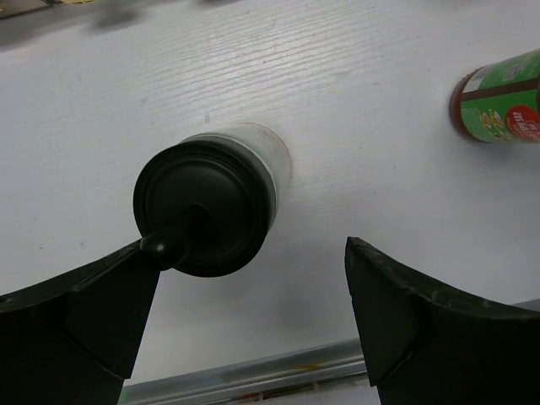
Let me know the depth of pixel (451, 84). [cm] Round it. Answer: About 24 cm from the camera.
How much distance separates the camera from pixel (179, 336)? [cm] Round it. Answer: Approximately 28 cm.
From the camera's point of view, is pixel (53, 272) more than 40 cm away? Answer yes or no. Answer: No.
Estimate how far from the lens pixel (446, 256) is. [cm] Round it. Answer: That's 26 cm.
